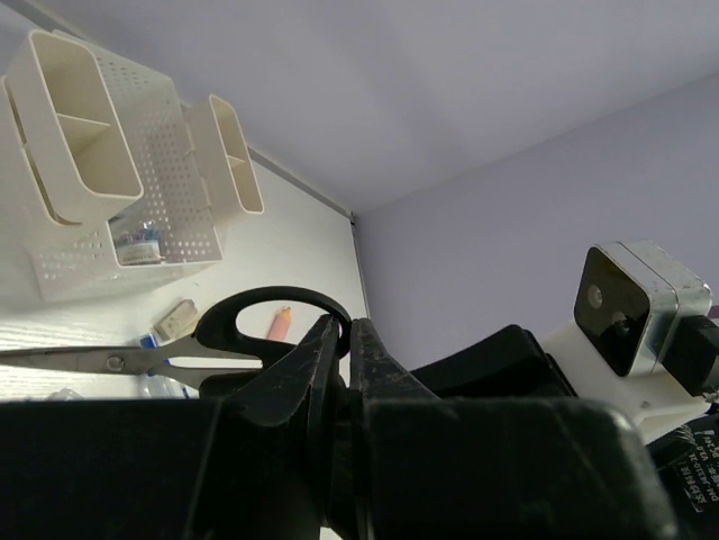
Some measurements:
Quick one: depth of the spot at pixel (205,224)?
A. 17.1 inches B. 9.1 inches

A

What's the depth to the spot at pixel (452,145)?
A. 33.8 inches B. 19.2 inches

A

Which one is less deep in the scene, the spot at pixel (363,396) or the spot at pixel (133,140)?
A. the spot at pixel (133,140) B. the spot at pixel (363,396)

B

